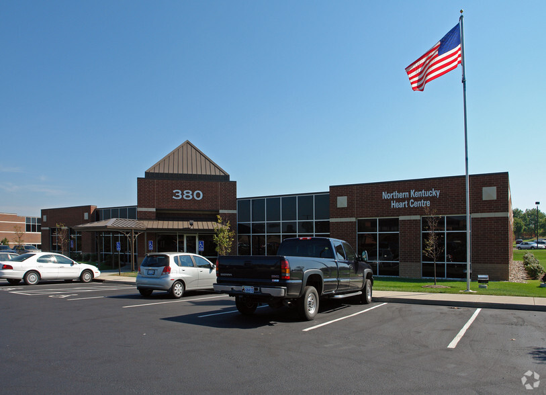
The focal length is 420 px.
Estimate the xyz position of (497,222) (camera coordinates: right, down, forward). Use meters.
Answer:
(11.18, 1.22, 20.92)

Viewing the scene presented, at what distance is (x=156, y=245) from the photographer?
28562 millimetres

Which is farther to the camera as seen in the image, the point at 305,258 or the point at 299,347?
the point at 305,258

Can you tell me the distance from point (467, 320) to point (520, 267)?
25.9m

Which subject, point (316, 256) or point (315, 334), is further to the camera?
point (316, 256)

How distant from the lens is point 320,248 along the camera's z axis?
1164 centimetres

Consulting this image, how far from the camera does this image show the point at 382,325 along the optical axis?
9.78m

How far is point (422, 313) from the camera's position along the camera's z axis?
38.2 feet

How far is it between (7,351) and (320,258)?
6964 mm

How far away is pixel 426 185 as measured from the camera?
2281 cm

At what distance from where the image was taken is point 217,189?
29.9 m

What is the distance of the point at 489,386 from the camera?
5496mm

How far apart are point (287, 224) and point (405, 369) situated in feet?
73.9

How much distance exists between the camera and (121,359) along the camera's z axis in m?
6.58

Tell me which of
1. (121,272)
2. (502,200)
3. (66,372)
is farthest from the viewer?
(121,272)

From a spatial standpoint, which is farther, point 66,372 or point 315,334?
point 315,334

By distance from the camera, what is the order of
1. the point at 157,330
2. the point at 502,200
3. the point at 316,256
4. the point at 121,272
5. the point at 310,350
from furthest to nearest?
the point at 121,272
the point at 502,200
the point at 316,256
the point at 157,330
the point at 310,350

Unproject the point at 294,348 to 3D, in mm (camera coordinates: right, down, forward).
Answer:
(378, 2662, 7402)

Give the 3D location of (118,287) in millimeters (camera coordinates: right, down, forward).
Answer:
(-6802, 3978, 18547)

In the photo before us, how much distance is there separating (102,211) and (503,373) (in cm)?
3606

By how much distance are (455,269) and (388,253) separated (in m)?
3.57

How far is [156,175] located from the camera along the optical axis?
1161 inches

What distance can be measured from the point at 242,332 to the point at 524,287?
47.9 ft
